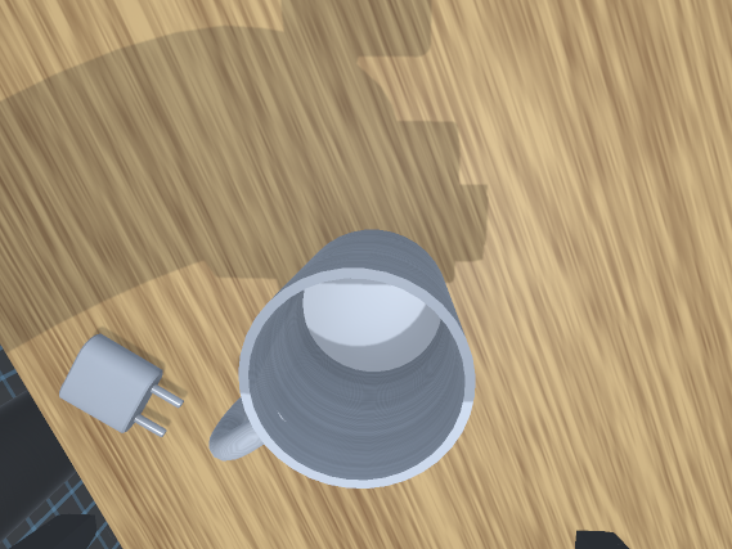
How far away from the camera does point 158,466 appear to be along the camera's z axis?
259mm

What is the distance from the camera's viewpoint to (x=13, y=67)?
22.1 centimetres

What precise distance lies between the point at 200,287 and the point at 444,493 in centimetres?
16.0

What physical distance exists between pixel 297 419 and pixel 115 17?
18.4cm

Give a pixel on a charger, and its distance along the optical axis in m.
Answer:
[115, 385], 0.232 m

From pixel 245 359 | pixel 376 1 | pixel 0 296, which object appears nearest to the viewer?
pixel 245 359

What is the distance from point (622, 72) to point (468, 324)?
0.406ft

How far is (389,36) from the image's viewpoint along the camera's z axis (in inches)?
8.17

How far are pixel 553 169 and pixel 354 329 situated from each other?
11.3cm

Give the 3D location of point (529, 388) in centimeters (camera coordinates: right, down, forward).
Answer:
(7.8, 5.5, 23.6)

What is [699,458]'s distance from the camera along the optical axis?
237 mm

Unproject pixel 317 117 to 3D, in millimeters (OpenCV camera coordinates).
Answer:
(-21, -68, 216)

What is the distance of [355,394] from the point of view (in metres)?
0.210

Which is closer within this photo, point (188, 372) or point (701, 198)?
point (701, 198)

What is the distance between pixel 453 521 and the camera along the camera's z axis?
0.254 metres

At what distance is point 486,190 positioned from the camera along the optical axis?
218 millimetres

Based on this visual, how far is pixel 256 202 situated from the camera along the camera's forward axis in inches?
8.89

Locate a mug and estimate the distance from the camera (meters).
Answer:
[354, 368], 0.235 meters

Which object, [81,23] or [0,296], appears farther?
[0,296]
